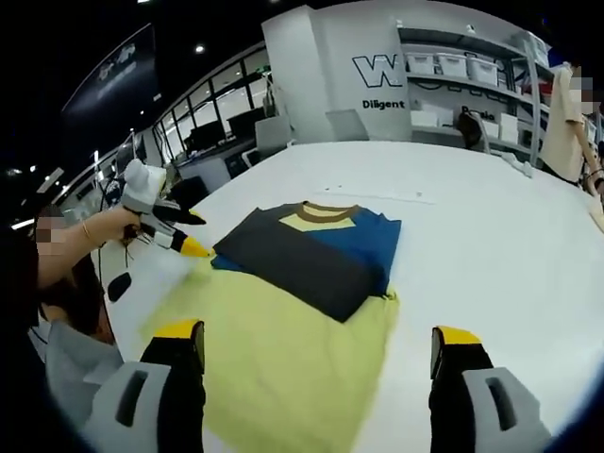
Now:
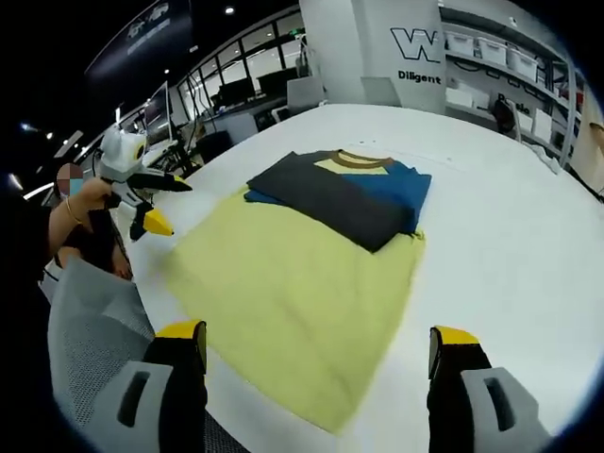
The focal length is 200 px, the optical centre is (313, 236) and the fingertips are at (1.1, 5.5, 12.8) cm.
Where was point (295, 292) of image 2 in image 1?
[269, 371]
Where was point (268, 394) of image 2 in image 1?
out of view
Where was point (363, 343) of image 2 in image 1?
[342, 414]
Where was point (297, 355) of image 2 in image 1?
[279, 430]
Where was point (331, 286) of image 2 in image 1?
[303, 362]
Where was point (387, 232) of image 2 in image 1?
[356, 298]
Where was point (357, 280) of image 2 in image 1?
[329, 354]
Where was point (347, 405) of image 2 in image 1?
out of view
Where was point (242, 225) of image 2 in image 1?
[211, 298]
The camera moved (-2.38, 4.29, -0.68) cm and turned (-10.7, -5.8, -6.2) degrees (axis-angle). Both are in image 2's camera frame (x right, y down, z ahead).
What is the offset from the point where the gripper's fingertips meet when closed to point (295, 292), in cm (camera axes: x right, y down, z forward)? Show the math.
Same point in image 1: (269, 371)
Lens distortion: too large to triangulate
Depth by eye ≈ 21.1 cm
Right of the camera = (x - centre x) × depth / focal length = (295 - 313) × 21.1 / 200 = -1.9 cm
Down from the camera = (y - centre y) × depth / focal length = (292 - 236) × 21.1 / 200 = 5.9 cm
Offset = (right, down, depth) - fingertips = (-1.9, 5.9, 21.1) - (1.1, 5.5, 12.8) = (-3.0, 0.4, 8.3) cm
Would the fingertips close on that exact spot? no
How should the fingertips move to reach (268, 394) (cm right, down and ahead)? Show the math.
Same point in image 1: out of view, so can't triangulate
Depth by eye ≈ 13.7 cm
Right of the camera ≈ -4.1 cm
Down from the camera ≈ 14.4 cm
Offset = (right, down, depth) - fingertips = (-4.1, 14.4, 13.7) - (1.1, 5.5, 12.8) = (-5.2, 8.9, 0.9) cm
Would the fingertips close on that exact spot? no
